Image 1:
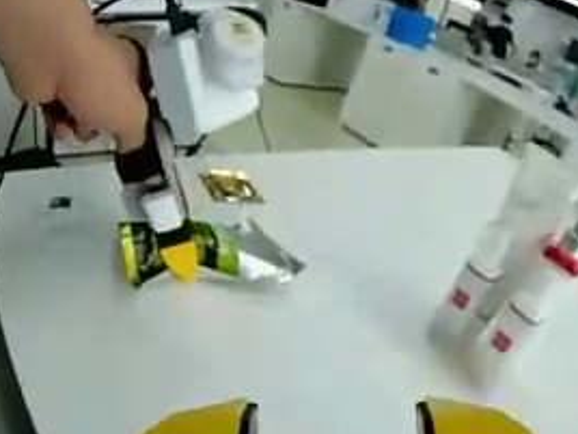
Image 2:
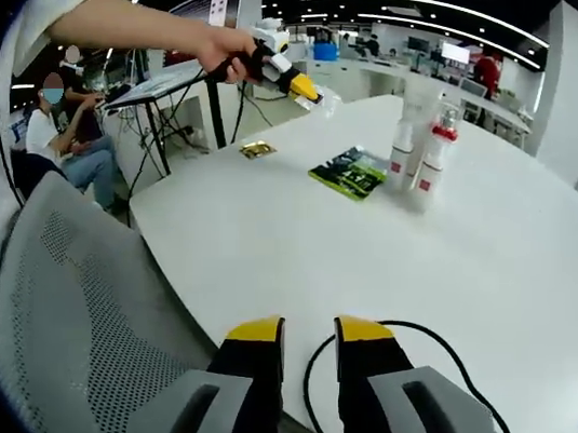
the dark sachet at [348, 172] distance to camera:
380 millimetres.
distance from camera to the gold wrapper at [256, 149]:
463 millimetres.
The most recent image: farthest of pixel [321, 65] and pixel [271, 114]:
Pixel [271, 114].
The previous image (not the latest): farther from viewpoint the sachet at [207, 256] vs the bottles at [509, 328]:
The sachet.
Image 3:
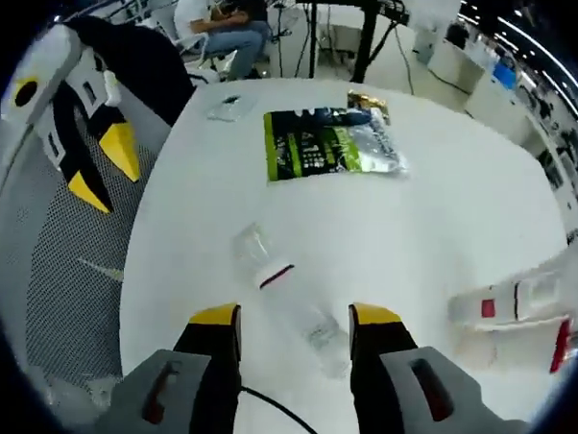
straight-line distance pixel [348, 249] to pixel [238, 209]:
98 millimetres.
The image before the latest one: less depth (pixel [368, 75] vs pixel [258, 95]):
Pixel [368, 75].
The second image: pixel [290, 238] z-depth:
279 millimetres.
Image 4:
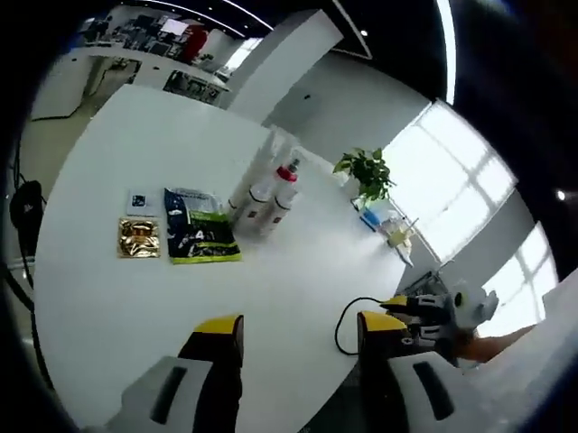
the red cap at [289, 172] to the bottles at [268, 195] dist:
57 millimetres.
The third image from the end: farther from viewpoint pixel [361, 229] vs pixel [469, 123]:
Pixel [469, 123].
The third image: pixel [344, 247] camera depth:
160 millimetres.
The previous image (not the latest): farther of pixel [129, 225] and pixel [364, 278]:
Pixel [129, 225].
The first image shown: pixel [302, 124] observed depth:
3124 millimetres.
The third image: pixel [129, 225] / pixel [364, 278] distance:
244 millimetres.
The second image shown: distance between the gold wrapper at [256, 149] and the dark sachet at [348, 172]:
200 millimetres.
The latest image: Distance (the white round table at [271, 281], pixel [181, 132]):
475 millimetres.
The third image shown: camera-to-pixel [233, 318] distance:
85 millimetres.
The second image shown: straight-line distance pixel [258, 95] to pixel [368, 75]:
1847 millimetres.
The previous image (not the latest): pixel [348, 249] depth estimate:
159 millimetres.
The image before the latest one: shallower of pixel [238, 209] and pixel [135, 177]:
Pixel [135, 177].
